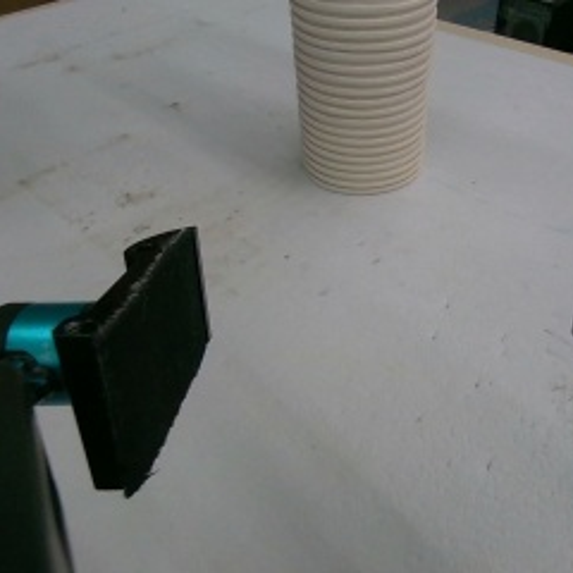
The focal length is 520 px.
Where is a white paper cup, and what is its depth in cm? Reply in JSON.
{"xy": [364, 39], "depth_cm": 23.3}
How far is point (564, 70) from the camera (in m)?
0.406
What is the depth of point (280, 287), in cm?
24.1
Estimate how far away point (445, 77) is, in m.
0.399
